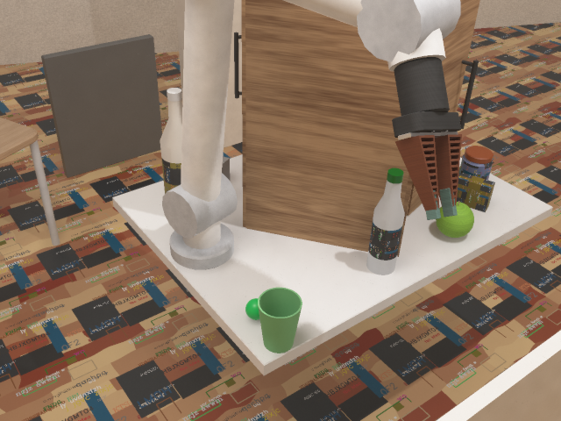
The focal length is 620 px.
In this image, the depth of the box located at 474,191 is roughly 1.46 m.
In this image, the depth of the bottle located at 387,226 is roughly 1.20 m.
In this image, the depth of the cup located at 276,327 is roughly 1.04 m.
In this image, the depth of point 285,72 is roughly 1.16 m.
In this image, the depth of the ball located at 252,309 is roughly 1.13 m.
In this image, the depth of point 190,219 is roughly 1.20 m.
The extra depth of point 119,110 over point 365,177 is 1.40 m.
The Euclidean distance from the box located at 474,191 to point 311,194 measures 0.43 m.
